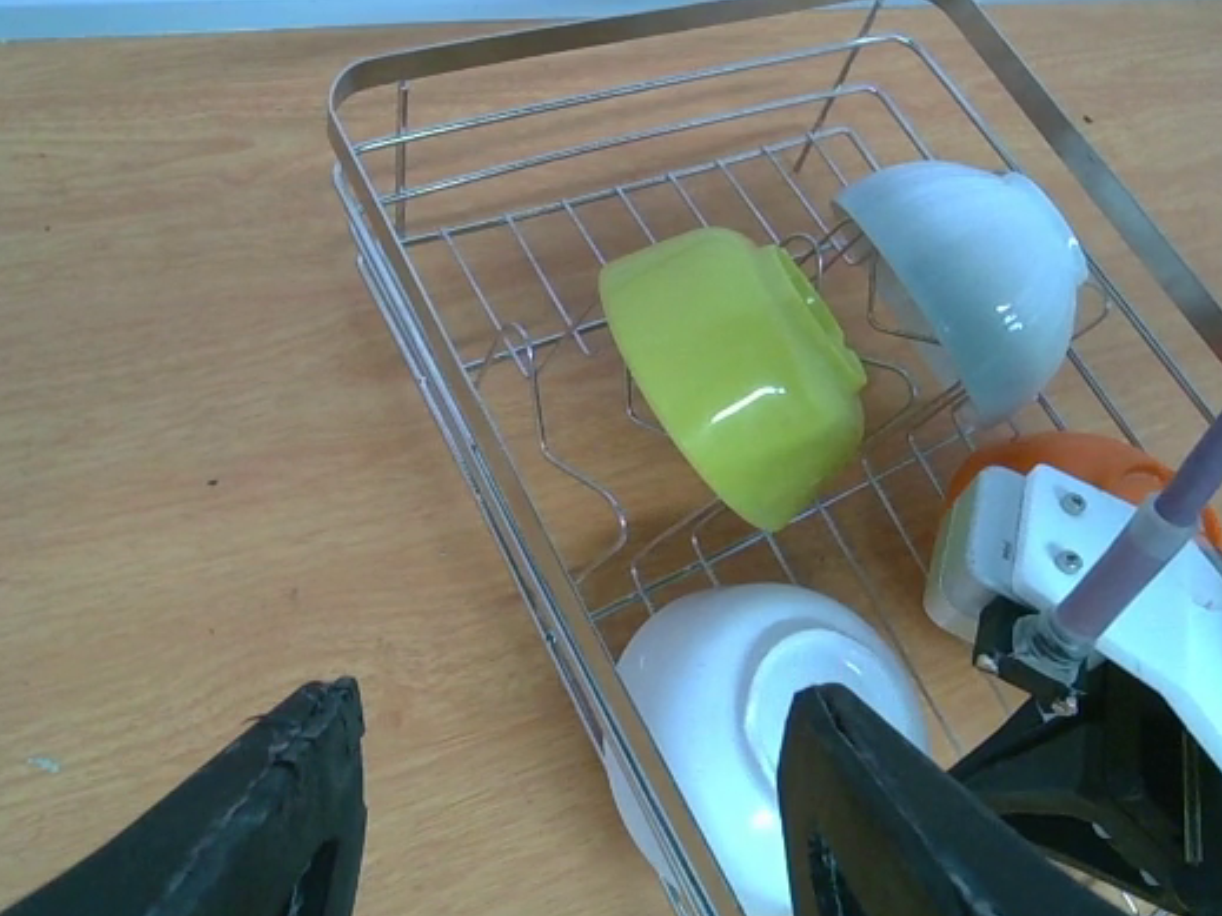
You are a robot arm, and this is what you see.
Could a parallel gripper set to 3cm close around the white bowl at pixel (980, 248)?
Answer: nope
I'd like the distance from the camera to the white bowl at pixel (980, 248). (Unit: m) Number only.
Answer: 0.336
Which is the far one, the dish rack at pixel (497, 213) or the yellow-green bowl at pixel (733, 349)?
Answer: dish rack
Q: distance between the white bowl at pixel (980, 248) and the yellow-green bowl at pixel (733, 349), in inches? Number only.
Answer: 4.7
